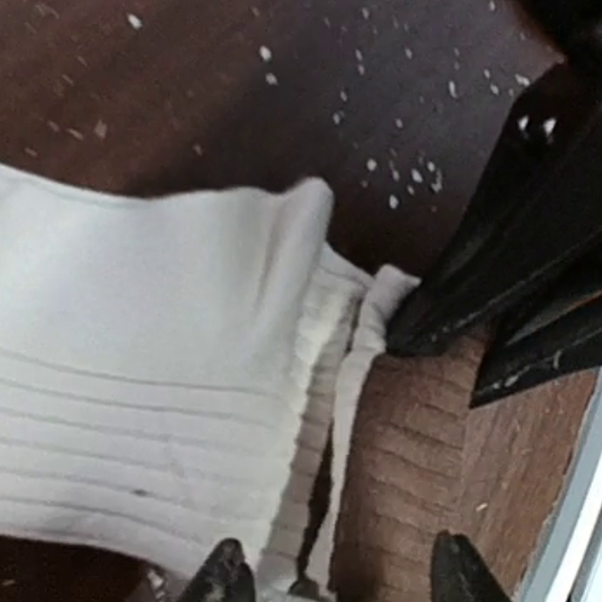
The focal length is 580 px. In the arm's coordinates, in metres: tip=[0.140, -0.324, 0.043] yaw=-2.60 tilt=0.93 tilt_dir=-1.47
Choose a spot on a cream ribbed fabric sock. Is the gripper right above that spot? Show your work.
Cream ribbed fabric sock: at (11, 351)
Going straight down, the gripper lands at: (262, 541)
Error right in the image ≈ -0.060 m
Error up in the image ≈ 0.037 m
Image right, in the arm's axes = (cos(yaw), sin(yaw)) = (cos(-2.60), sin(-2.60)) = (-0.857, -0.516)
Image up, in the arm's axes = (-sin(yaw), cos(yaw)) = (0.516, -0.857)
Move = error right * image right + error up * image up = -0.060 * (-0.857, -0.516) + 0.037 * (0.516, -0.857) = (0.071, -0.001) m
New position = tip + move = (0.140, -0.324) + (0.071, -0.001) = (0.211, -0.325) m
Distance to move = sqrt(0.071^2 + (-0.001)^2) = 0.071 m
Lined up (within 0.02 m)? 0.071 >= 0.02, so no
